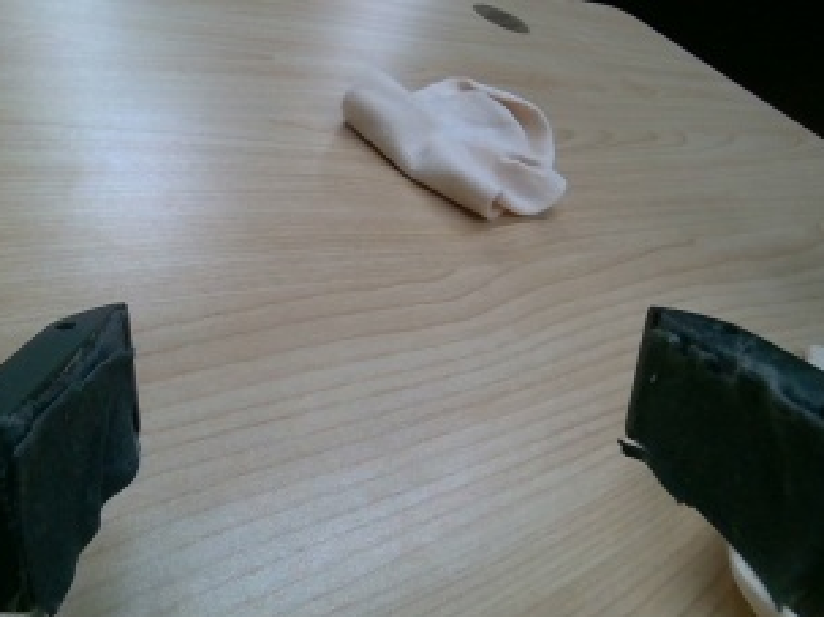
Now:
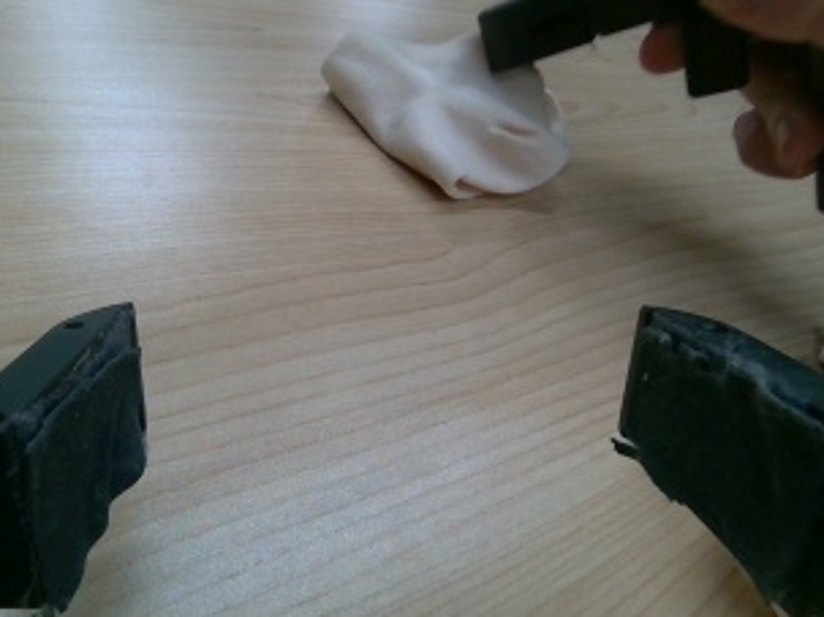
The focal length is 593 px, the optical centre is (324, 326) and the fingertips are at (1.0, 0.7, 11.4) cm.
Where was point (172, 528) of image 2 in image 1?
[199, 526]
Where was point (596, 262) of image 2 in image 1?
[591, 284]
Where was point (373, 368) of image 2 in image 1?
[380, 381]
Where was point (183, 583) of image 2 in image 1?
[206, 578]
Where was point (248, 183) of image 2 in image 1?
[265, 205]
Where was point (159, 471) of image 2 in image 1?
[183, 474]
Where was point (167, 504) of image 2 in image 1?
[193, 504]
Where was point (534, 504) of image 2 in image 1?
[532, 510]
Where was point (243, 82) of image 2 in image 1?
[258, 109]
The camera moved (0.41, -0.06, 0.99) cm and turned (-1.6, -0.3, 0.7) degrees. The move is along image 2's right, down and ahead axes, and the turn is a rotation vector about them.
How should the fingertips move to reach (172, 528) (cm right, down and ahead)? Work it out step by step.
Same point in image 1: (199, 526)
Lens distortion: small
With the camera's turn undone = (199, 526) rotated by (1.6, 0.3, -0.7) degrees = (206, 509)
Shift in x = 206 - 172 = 34 px
Pixels from centre = 206 - 324 = -118 px
Depth = (focal length * move right - pixels from centre * move ahead) / shift = (593 * 0.41 - (-118) * 0.99) / 34 = (243.13 - (-116.82)) / 34 = 359.95 / 34 = 10.6 cm
Right of the camera = (x - centre x) * depth / focal length = (172 - 324) * 10.6 / 593 = -2.7 cm
Down from the camera = (y - centre y) * depth / focal length = (528 - 326) * 10.6 / 593 = 3.6 cm
Offset = (right, down, depth) - fingertips = (-2.7, 3.6, 10.6) - (1.0, 0.7, 11.4) = (-3.7, 2.9, -0.8) cm
Between the fingers? no
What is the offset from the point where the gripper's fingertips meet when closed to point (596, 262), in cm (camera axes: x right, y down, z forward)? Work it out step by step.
Same point in image 1: (591, 284)
Lens distortion: small
With the camera's turn undone = (591, 284) rotated by (1.6, 0.3, -0.7) degrees = (595, 264)
Shift in y = 264 - 262 = 2 px, too small to triangulate
Estimated depth ≈ 22.1 cm
Right of the camera = (x - centre x) * depth / focal length = (596 - 324) * 22.1 / 593 = 10.1 cm
Down from the camera = (y - centre y) * depth / focal length = (262 - 326) * 22.1 / 593 = -2.4 cm
Offset = (right, down, depth) - fingertips = (10.1, -2.4, 22.1) - (1.0, 0.7, 11.4) = (9.1, -3.1, 10.7) cm
Between the fingers? no
